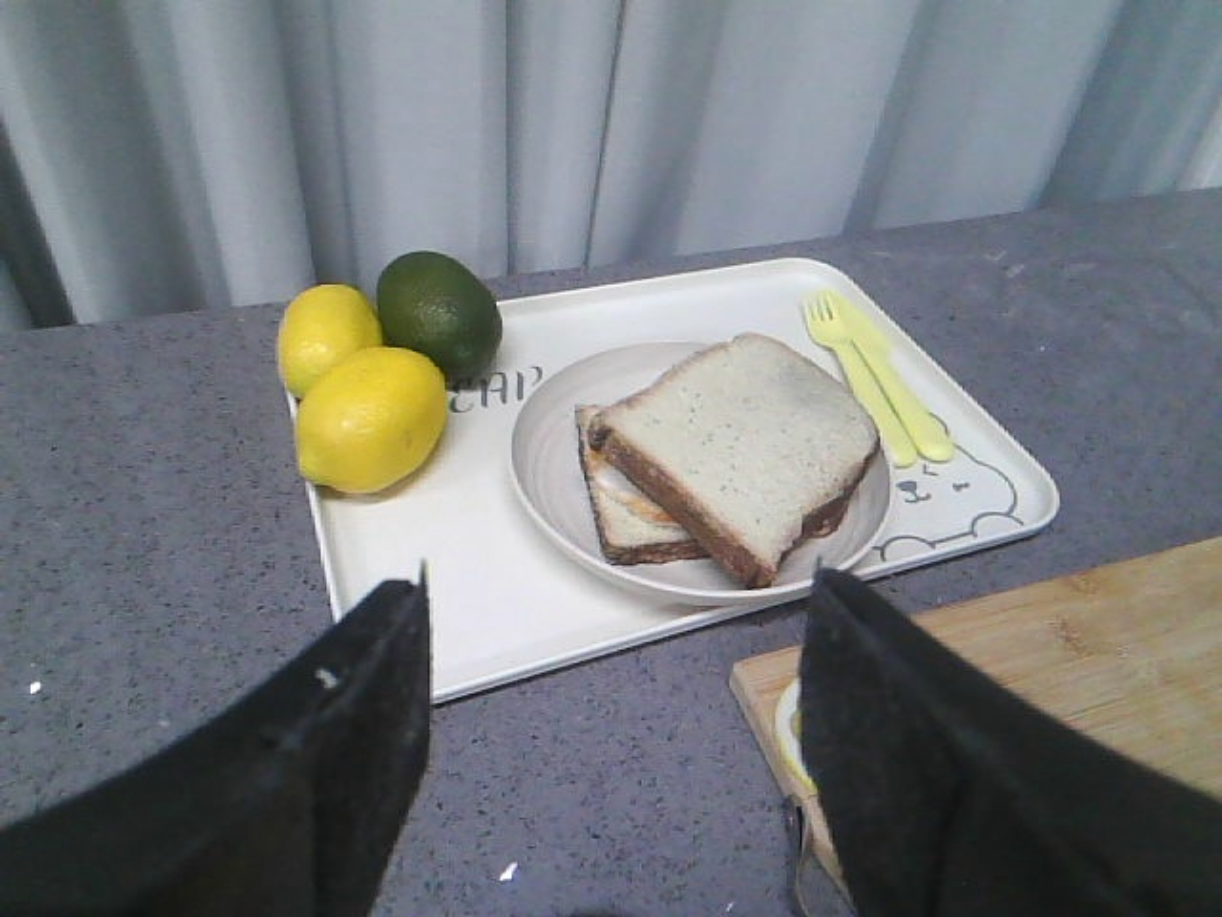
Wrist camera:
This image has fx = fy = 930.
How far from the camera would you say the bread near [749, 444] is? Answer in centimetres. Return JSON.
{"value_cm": 45.2}
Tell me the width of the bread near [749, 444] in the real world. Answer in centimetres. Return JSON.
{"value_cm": 11.2}
